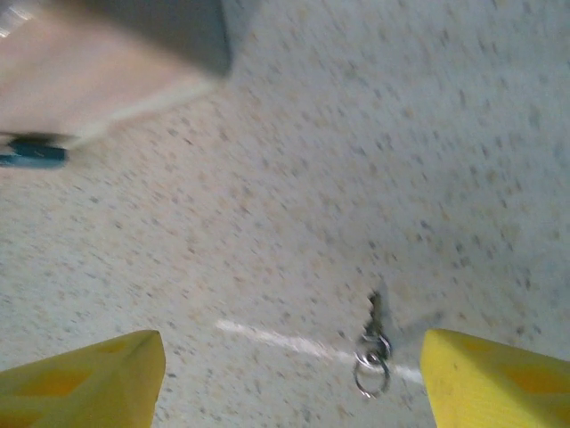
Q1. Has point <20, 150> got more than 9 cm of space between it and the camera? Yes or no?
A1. yes

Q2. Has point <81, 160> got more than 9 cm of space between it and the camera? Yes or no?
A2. yes

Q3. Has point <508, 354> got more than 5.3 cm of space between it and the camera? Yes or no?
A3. yes

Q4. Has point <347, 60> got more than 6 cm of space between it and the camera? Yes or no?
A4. yes

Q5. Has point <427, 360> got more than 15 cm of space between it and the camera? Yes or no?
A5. no

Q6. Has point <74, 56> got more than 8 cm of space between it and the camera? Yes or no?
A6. yes

